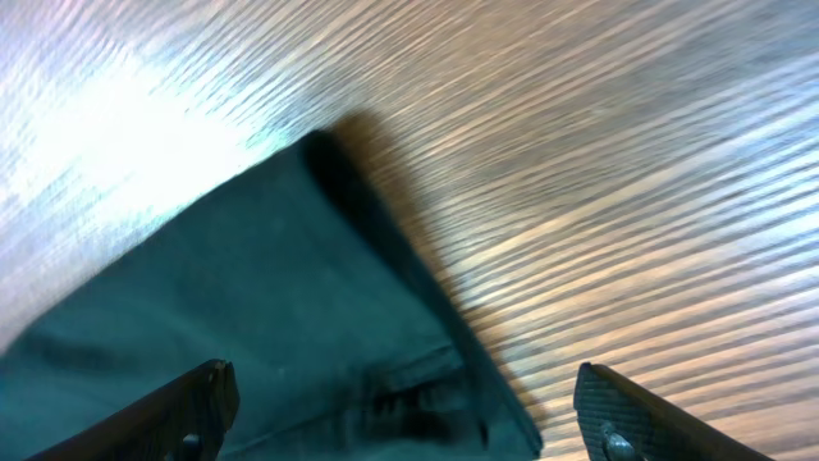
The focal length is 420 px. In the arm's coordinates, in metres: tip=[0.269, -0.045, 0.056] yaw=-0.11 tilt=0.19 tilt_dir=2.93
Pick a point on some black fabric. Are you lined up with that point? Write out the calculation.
Black fabric: at (277, 283)
Spot straight below the gripper: (440, 250)
Gap right in the image ≈ -0.067 m
Gap up in the image ≈ -0.020 m
Image right, in the arm's axes = (cos(yaw), sin(yaw)) = (cos(-0.11), sin(-0.11)) = (0.994, -0.110)
Image up, in the arm's axes = (-sin(yaw), cos(yaw)) = (0.110, 0.994)
Move = gap right × image right + gap up × image up = -0.067 × (0.994, -0.110) + (-0.020) × (0.110, 0.994) = (-0.069, -0.013) m
New position = tip + move = (0.269, -0.045) + (-0.069, -0.013) = (0.200, -0.058) m
Distance to move = √((-0.069)² + (-0.013)²) = 0.070 m
Lined up (within 0.02 m)? 0.070 ≥ 0.02, so no
